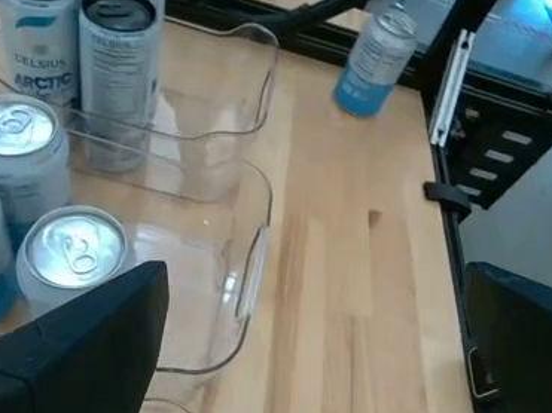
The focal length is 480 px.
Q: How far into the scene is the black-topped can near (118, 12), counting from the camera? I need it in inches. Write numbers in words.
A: fourteen inches
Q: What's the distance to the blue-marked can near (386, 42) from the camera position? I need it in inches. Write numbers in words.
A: twenty-one inches
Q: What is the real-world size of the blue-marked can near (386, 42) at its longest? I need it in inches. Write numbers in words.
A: five inches
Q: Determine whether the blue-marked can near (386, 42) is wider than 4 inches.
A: no
